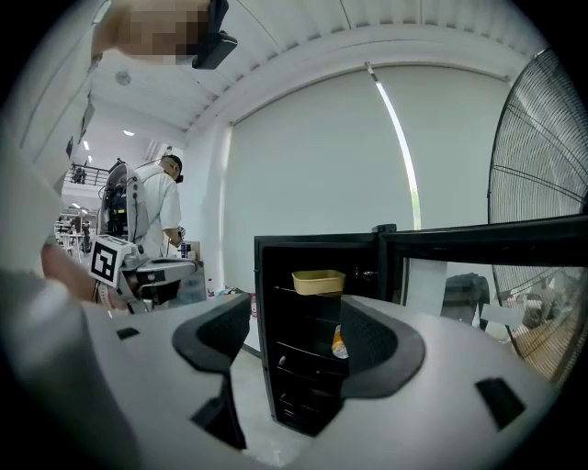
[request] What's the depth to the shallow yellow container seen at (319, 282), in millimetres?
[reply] ~377 millimetres.
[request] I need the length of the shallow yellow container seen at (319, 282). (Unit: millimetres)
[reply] ~154 millimetres.
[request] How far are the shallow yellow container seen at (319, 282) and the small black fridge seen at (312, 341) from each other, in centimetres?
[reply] ~41.8 centimetres.
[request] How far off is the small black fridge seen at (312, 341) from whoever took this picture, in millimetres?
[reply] ~555 millimetres.
